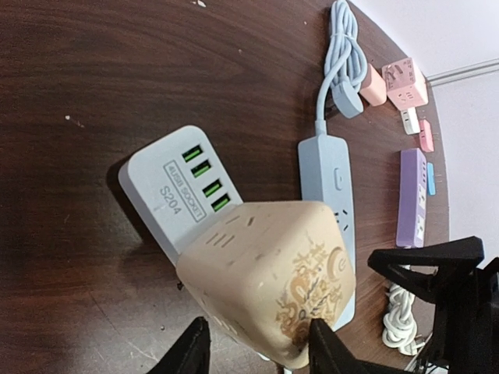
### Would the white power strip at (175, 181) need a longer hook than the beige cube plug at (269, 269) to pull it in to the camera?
yes

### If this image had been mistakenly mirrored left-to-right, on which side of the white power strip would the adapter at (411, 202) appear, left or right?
left

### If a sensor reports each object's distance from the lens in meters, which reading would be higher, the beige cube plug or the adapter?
the adapter

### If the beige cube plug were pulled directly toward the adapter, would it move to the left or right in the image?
right

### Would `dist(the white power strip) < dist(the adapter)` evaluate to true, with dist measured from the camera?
yes

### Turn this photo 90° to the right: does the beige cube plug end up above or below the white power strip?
below

